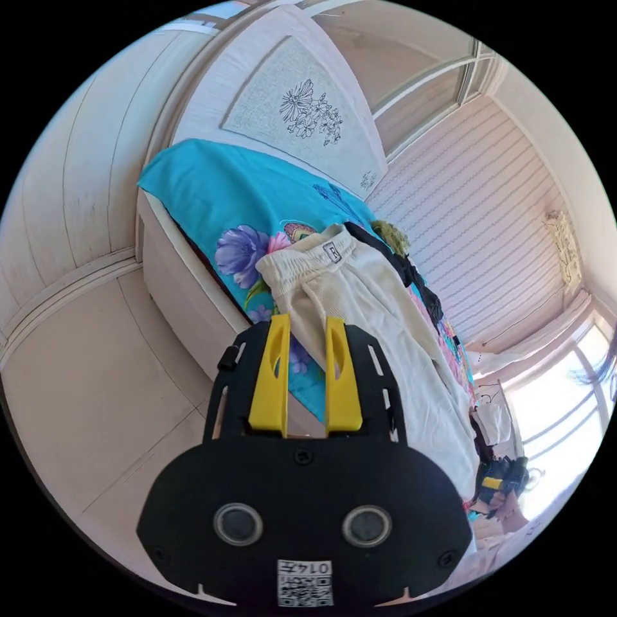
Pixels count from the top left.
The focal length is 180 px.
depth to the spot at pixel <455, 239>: 151.5 centimeters.
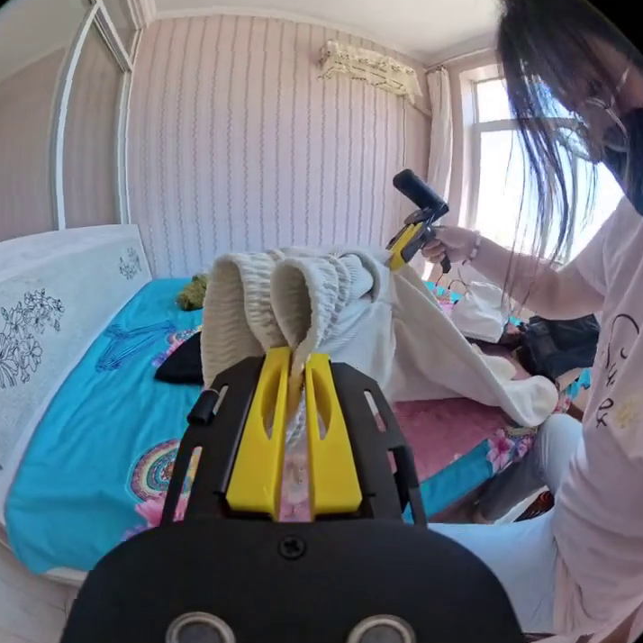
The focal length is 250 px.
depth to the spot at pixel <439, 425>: 61.0 centimeters.
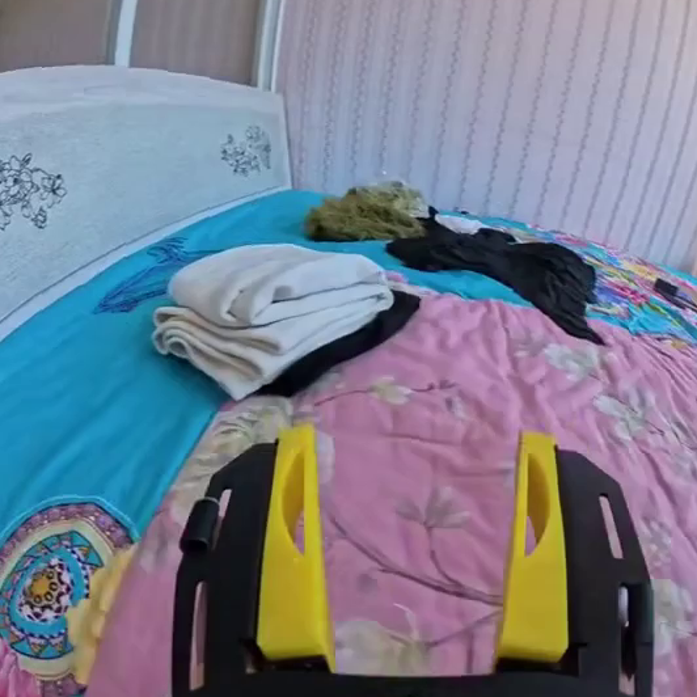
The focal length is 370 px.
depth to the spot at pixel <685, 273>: 149.7 centimeters.
